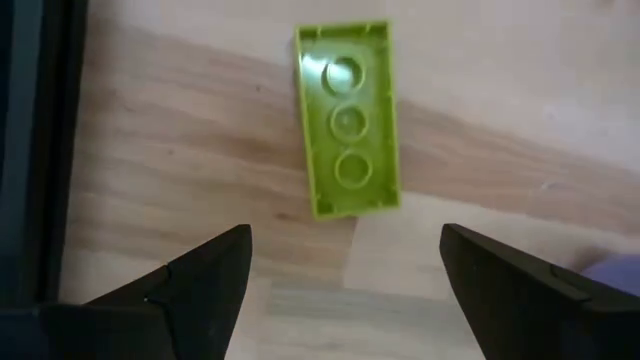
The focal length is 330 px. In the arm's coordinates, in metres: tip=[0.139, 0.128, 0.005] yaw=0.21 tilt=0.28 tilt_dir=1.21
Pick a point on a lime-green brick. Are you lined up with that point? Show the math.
Lime-green brick: pixel (348, 120)
Spot straight below the gripper: (340, 226)
Gap right in the picture ~ 0.001 m
Gap up in the picture ~ 0.041 m
Picture right, in the arm's axes = (cos(yaw), sin(yaw)) = (cos(0.21), sin(0.21)) = (0.978, 0.208)
Picture up, in the arm's axes = (-sin(yaw), cos(yaw)) = (-0.208, 0.978)
Move = gap right * picture right + gap up * picture up = 0.001 * (0.978, 0.208) + 0.041 * (-0.208, 0.978) = (-0.008, 0.040) m
Target = tip + move = (0.139, 0.128) + (-0.008, 0.040) = (0.131, 0.168) m
Distance to move = sqrt((-0.008)**2 + 0.040**2) = 0.041 m
Lined up (within 0.02 m)? 0.041 >= 0.02, so no
